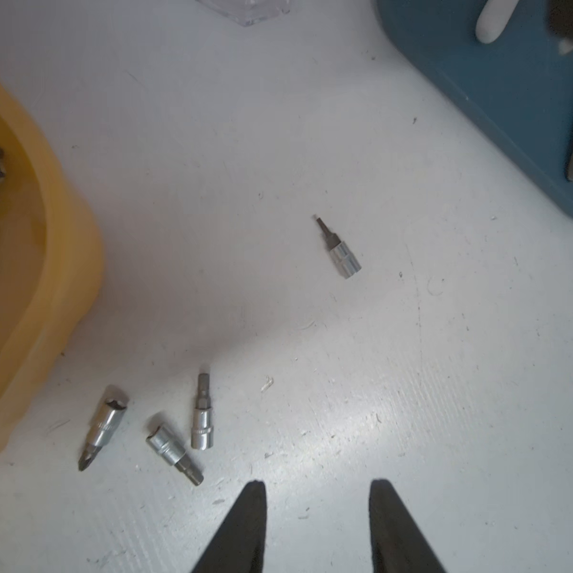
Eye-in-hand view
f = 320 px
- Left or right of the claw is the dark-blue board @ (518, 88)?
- Right.
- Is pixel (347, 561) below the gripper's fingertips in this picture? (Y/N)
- Y.
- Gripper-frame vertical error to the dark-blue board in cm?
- Up by 10.8 cm.
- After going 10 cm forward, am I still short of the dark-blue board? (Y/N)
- Y.
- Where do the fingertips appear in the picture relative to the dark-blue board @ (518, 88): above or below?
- Below.
